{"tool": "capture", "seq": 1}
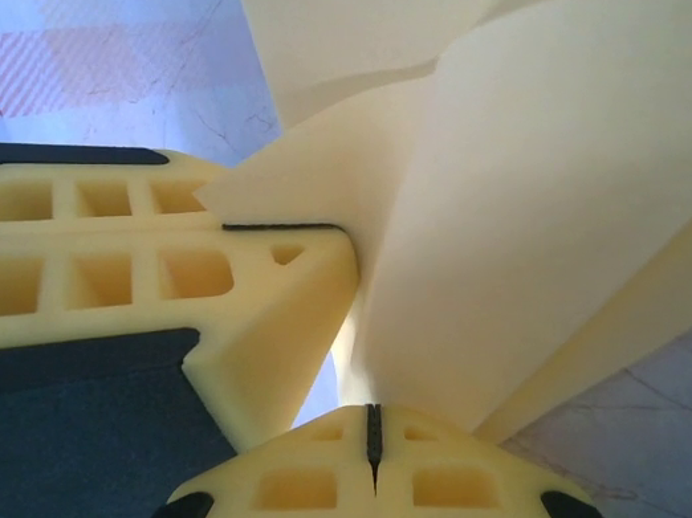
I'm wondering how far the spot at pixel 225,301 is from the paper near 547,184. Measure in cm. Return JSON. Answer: {"value_cm": 4.4}
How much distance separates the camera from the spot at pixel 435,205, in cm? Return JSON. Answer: {"value_cm": 7.2}
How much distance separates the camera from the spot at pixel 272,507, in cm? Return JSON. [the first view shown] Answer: {"value_cm": 7.1}
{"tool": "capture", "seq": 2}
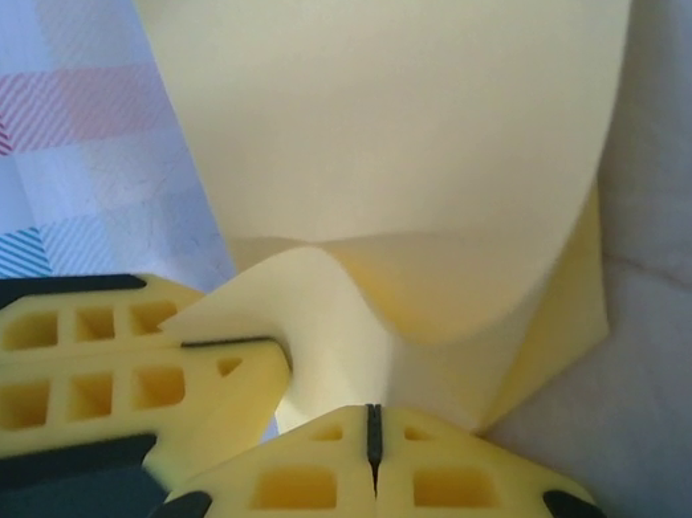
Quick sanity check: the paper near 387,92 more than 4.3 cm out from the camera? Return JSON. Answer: {"value": true}
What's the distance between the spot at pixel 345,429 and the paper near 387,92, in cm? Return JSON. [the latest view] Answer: {"value_cm": 5.1}
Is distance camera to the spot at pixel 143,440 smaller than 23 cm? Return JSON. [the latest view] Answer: {"value": true}
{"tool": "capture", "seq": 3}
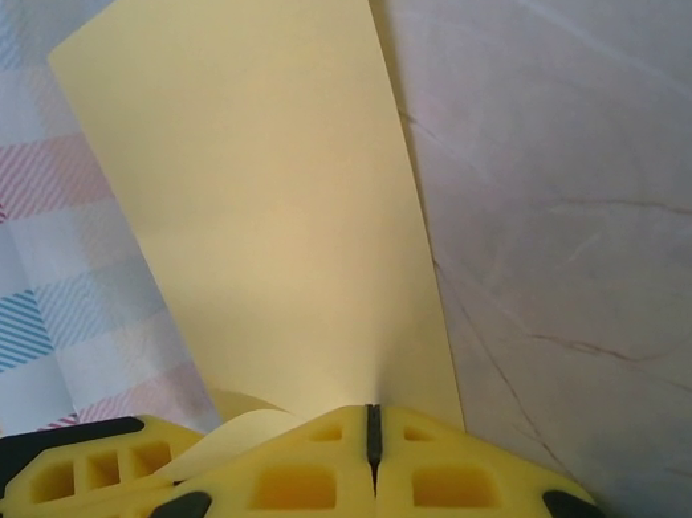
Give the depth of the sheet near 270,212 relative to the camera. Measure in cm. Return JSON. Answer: {"value_cm": 9.8}
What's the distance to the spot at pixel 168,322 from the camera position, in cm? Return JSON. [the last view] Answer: {"value_cm": 19.0}
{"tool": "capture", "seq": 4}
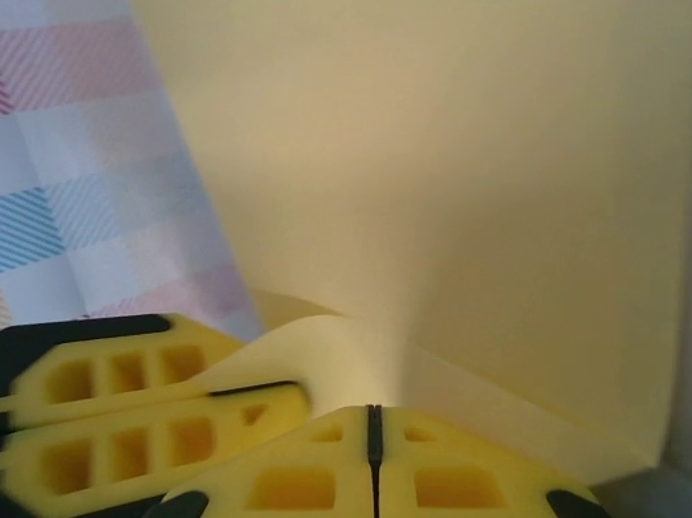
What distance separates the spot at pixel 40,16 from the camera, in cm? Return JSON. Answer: {"value_cm": 26.0}
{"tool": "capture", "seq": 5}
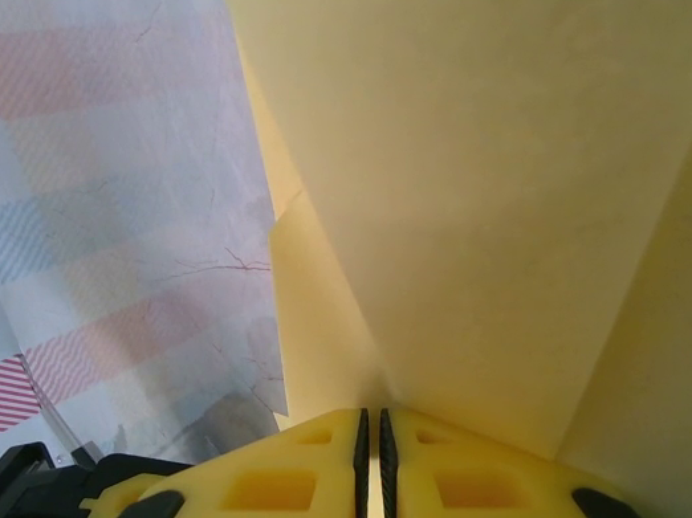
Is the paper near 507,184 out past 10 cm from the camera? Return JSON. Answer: {"value": false}
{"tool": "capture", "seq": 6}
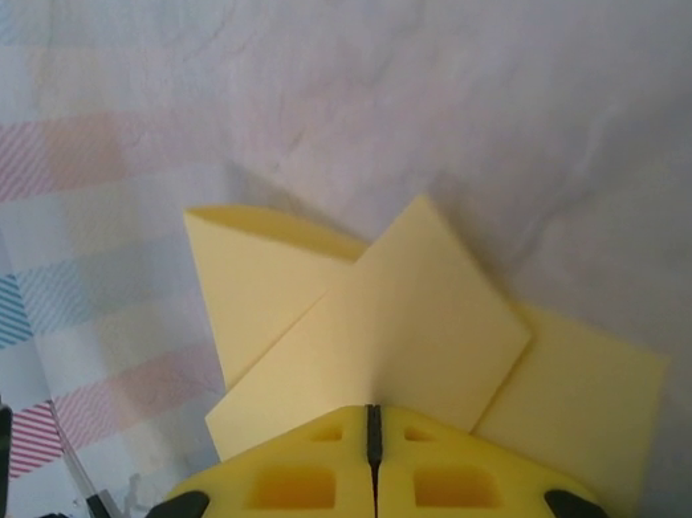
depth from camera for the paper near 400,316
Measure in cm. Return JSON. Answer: {"value_cm": 7.9}
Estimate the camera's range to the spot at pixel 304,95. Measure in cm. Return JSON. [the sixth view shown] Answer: {"value_cm": 8.8}
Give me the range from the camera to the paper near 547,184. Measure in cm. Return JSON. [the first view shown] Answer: {"value_cm": 5.7}
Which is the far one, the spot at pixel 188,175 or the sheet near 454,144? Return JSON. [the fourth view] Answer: {"value": "spot at pixel 188,175"}
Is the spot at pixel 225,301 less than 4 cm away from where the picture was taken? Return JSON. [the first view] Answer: {"value": false}
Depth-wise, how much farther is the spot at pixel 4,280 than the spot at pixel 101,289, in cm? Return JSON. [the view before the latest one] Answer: {"value_cm": 23.5}
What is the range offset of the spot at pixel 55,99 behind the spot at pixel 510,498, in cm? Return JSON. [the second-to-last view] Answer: {"value_cm": 10.2}
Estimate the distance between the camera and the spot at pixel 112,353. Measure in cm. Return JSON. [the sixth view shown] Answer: {"value_cm": 27.7}
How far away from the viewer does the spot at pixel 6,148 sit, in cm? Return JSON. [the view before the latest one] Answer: {"value_cm": 25.5}
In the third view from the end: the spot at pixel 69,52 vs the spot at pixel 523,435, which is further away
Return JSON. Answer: {"value": "spot at pixel 69,52"}
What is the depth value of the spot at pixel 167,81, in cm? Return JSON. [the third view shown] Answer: {"value_cm": 10.5}
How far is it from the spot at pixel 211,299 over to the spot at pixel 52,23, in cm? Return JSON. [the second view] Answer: {"value_cm": 19.1}
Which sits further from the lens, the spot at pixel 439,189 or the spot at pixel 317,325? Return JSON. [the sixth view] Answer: {"value": "spot at pixel 317,325"}
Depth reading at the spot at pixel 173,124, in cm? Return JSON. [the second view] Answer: {"value_cm": 14.8}
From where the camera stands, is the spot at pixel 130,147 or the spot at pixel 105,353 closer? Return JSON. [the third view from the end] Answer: {"value": "spot at pixel 105,353"}
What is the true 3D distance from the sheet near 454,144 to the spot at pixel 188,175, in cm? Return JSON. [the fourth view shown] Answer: {"value_cm": 11.0}
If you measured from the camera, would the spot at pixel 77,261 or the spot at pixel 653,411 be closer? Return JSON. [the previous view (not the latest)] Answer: {"value": "spot at pixel 653,411"}
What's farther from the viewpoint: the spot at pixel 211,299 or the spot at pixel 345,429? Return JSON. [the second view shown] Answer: {"value": "spot at pixel 211,299"}
